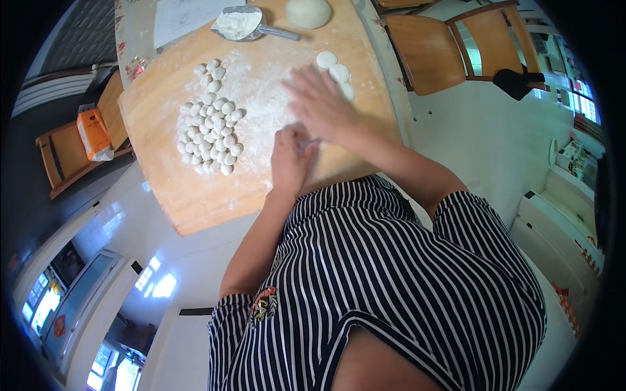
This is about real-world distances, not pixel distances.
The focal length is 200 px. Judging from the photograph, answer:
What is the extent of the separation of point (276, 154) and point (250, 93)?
0.162 m

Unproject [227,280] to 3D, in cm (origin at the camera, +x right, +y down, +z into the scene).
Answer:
(-13.2, 13.5, 30.5)

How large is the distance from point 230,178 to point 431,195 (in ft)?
1.419

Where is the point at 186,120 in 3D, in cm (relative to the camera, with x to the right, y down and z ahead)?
(-28.4, -19.7, 39.1)

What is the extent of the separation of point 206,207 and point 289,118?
12.56 inches

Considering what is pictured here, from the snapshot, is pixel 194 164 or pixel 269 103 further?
pixel 194 164

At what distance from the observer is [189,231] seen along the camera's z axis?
0.542m

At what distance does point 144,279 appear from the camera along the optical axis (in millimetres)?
3893

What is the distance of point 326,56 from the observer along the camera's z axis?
346 mm

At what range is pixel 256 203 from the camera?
1.683 feet

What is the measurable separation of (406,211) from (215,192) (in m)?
0.452

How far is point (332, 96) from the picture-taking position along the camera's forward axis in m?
0.343

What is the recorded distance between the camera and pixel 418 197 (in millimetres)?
293

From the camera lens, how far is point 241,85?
1.233 ft

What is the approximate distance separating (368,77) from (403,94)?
0.394ft

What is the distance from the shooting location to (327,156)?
0.456 metres

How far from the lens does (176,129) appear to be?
414 millimetres

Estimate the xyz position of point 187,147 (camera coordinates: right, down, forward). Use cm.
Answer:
(-28.5, -13.3, 41.6)

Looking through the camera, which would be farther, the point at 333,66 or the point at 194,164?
the point at 194,164

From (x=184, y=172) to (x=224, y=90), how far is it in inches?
9.32
